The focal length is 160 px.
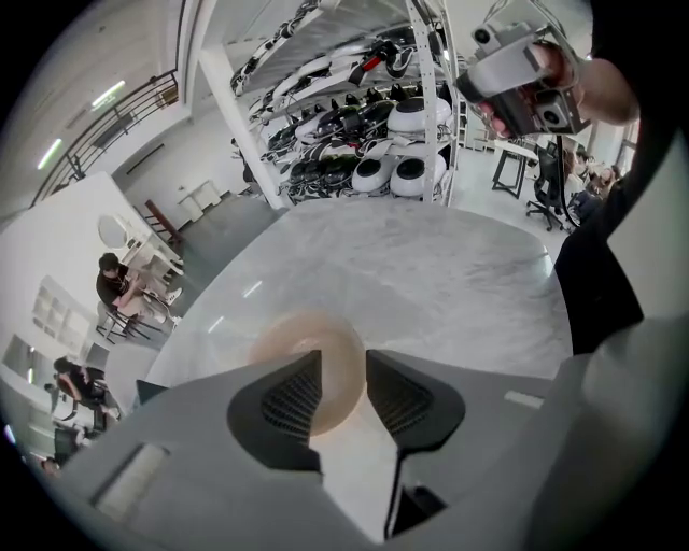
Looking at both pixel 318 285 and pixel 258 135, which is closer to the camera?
pixel 318 285

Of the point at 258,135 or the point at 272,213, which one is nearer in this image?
the point at 258,135

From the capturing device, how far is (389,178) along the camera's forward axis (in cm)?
103.5

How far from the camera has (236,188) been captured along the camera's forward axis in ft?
13.797

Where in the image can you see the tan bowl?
(293, 336)

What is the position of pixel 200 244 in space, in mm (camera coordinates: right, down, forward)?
(-2663, -504, 2447)

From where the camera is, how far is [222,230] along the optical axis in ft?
8.325

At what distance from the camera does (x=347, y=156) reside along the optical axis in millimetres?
1216

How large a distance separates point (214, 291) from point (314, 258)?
0.254 m

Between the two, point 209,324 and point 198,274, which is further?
point 198,274

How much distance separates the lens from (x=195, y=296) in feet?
5.126

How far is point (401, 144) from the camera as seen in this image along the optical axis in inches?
25.88

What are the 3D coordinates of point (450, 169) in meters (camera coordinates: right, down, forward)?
(0.815, -0.780, 0.983)

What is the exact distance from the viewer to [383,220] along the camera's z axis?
327 mm

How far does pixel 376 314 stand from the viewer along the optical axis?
0.674 feet

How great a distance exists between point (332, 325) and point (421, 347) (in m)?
0.106

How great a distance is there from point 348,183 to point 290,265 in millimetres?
1186

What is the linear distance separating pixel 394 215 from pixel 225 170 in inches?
224.00
